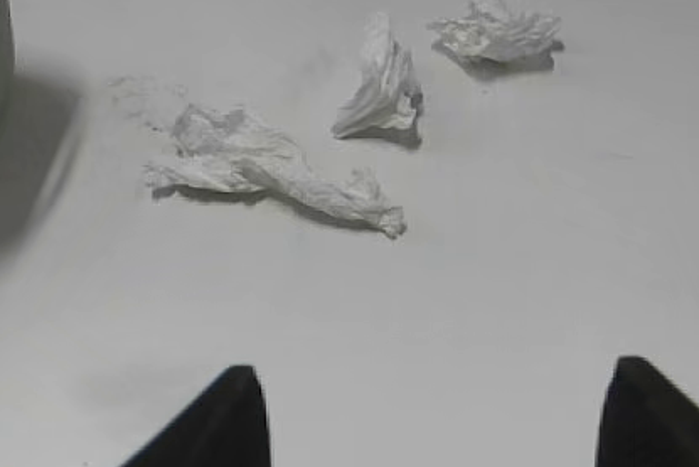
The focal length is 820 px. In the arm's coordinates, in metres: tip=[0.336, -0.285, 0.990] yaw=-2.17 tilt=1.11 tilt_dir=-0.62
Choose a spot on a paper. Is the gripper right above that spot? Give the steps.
Paper: at (386, 101)
Going straight down, the gripper lands: below the picture
Gap right in the picture ≈ -0.014 m
Gap up in the picture ≈ 0.290 m
Picture right, in the arm's axes = (cos(yaw), sin(yaw)) = (cos(-2.17), sin(-2.17)) = (-0.564, -0.826)
Picture up, in the arm's axes = (-sin(yaw), cos(yaw)) = (0.826, -0.564)
Move = gap right * picture right + gap up * picture up = -0.014 * (-0.564, -0.826) + 0.290 * (0.826, -0.564) = (0.247, -0.152) m
New position = tip + move = (0.336, -0.285) + (0.247, -0.152) = (0.583, -0.437) m
Distance to move = sqrt(0.247^2 + (-0.152)^2) = 0.290 m
Lined up (within 0.02 m)? 0.290 >= 0.02, so no
